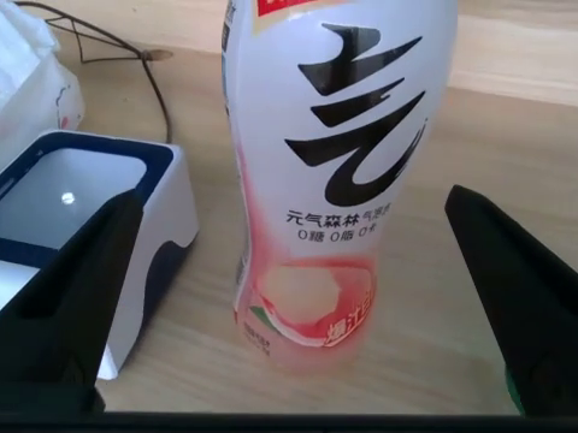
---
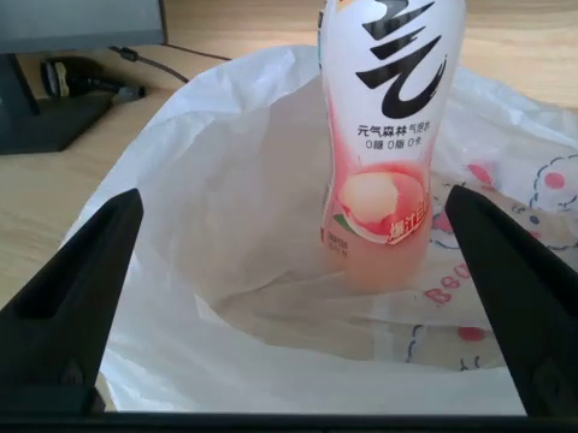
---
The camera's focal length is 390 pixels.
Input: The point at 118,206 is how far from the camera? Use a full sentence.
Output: The distance between the lens and the point at 118,206 is 10.5 cm.
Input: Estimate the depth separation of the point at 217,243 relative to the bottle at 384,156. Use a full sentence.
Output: The front-to-back separation from the bottle at 384,156 back to the point at 217,243 is 4.2 cm.
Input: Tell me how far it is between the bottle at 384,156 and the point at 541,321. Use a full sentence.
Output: The bottle at 384,156 and the point at 541,321 are 13.1 cm apart.
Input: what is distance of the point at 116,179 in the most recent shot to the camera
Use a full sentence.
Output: The range from the camera to the point at 116,179 in the most recent shot is 17.6 cm.
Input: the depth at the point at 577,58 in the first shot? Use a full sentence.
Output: The point at 577,58 in the first shot has a depth from the camera of 38.2 cm.
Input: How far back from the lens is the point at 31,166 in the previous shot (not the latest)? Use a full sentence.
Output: The distance between the camera and the point at 31,166 in the previous shot (not the latest) comes out to 22.7 cm.
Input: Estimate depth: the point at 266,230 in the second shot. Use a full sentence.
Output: Seen from the camera, the point at 266,230 in the second shot lies at a depth of 28.9 cm.
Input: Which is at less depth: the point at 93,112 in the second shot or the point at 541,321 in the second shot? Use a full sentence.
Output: Depth-wise, of the point at 93,112 in the second shot and the point at 541,321 in the second shot, the nearer is the point at 541,321 in the second shot.
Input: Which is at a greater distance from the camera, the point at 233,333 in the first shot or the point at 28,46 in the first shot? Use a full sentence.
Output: Ranking the point at 233,333 in the first shot and the point at 28,46 in the first shot by depth, the farther comes out as the point at 28,46 in the first shot.
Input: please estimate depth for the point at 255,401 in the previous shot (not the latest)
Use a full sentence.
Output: The distance from the camera to the point at 255,401 in the previous shot (not the latest) is 20.5 cm.
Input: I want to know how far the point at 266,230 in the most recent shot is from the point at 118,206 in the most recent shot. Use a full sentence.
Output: The actual distance between the point at 266,230 in the most recent shot and the point at 118,206 in the most recent shot is close to 18.6 cm.
